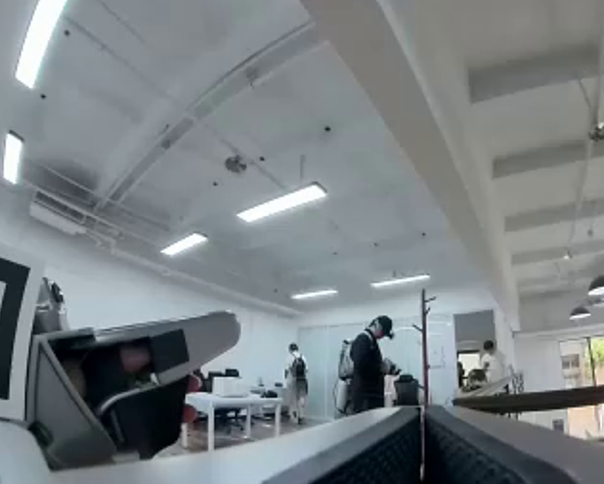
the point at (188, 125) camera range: 3.45m
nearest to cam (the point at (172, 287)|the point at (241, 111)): the point at (241, 111)
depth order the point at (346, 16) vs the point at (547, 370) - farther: the point at (547, 370)
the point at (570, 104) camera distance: 2.11m
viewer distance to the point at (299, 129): 3.52m
